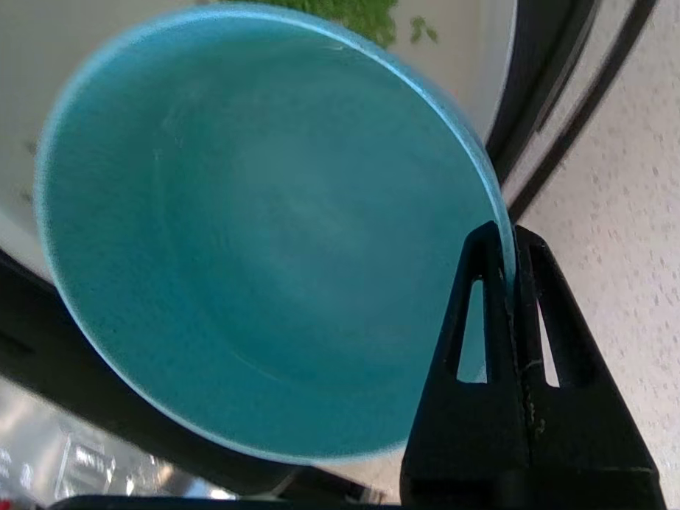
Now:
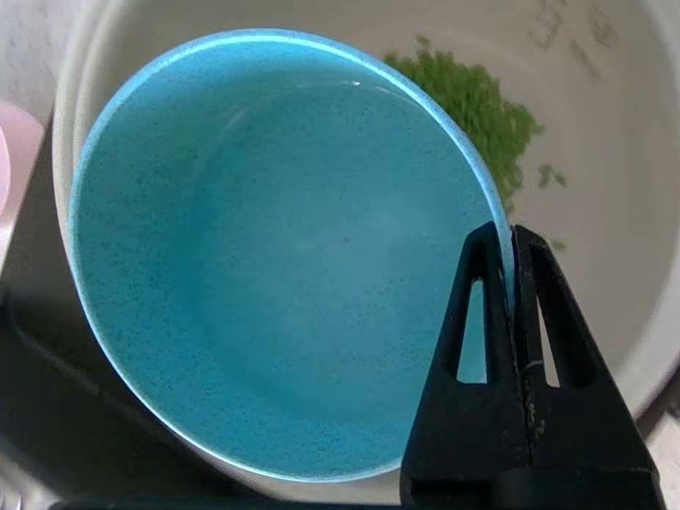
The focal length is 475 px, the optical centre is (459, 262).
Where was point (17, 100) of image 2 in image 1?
out of view
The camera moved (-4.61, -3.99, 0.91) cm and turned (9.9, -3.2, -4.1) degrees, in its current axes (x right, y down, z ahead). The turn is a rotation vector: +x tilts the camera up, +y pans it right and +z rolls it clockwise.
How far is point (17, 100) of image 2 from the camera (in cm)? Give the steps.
In image 1: out of view, so can't triangulate
Depth by eye ≈ 39.9 cm
